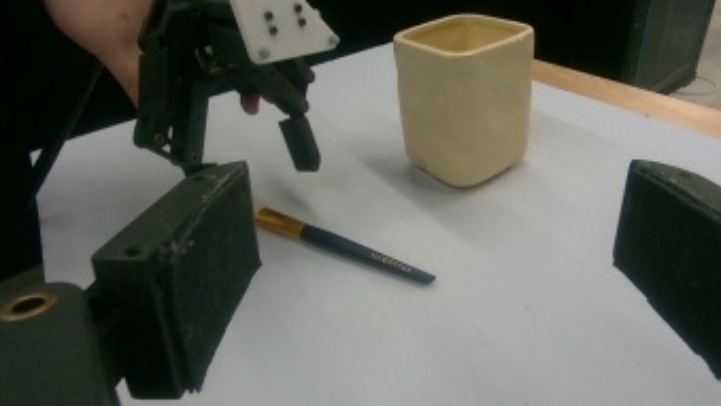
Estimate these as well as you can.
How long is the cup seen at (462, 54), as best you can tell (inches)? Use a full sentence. At its longest, the cup seen at (462, 54) measures roughly 5.5 in.
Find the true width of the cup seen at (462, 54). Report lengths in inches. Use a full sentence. From the image, the width of the cup seen at (462, 54) is estimated at 3.9 in.
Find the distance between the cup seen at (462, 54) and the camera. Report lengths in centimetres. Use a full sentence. The cup seen at (462, 54) appears at a camera distance of 29.8 cm.
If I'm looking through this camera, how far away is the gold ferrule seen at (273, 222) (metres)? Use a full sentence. The gold ferrule seen at (273, 222) has a depth from the camera of 0.337 m.
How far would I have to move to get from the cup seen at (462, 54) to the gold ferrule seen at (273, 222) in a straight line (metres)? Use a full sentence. The cup seen at (462, 54) and the gold ferrule seen at (273, 222) sit about 0.177 m from each other.
